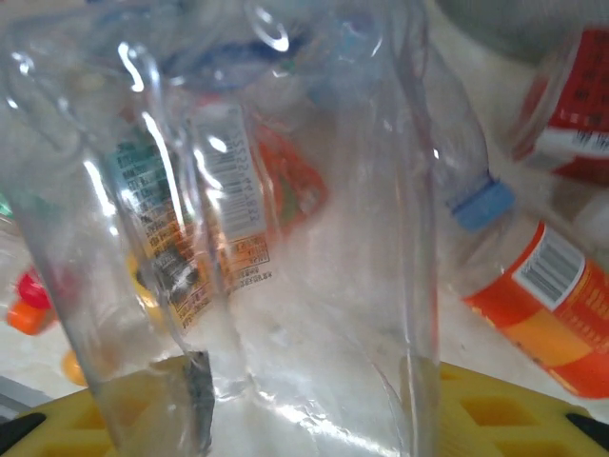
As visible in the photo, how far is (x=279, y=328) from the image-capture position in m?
0.258

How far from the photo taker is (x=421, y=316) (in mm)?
245

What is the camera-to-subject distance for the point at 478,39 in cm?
24.2

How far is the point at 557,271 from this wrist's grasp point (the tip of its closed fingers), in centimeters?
13.8

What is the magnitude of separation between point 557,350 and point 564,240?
0.052 metres

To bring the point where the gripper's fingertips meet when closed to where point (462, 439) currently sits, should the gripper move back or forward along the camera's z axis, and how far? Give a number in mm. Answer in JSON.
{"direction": "back", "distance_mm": 35}

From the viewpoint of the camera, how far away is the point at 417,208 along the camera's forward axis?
0.246 metres

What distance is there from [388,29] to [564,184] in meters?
0.149

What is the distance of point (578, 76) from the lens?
172 millimetres

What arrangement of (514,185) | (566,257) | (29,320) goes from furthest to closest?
(29,320) > (514,185) > (566,257)

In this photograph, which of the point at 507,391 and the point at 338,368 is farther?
the point at 338,368

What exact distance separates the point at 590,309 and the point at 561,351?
0.078 feet

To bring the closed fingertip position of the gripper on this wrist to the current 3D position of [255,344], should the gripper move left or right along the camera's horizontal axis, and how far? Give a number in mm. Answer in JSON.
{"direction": "left", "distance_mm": 34}

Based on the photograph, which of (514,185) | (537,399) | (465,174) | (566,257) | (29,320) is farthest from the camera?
(29,320)

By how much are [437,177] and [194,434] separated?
177 millimetres

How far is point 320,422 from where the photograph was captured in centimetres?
24.6

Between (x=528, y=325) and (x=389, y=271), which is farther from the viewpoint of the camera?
(x=389, y=271)

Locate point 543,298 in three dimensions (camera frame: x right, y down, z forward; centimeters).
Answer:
(11.0, 3.0, 17.0)

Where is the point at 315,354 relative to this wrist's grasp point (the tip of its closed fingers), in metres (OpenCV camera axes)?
(0.007, 0.047, 0.160)

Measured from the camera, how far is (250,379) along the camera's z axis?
0.249 meters

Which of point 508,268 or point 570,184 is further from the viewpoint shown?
point 570,184

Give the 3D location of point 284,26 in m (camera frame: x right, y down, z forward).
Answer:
(-0.014, -0.148, 0.267)

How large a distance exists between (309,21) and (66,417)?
273 mm

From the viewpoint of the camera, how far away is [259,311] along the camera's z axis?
10.17 inches

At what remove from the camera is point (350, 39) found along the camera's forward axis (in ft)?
0.833

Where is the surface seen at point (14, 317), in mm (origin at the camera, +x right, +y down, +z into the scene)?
(-202, 59, 258)
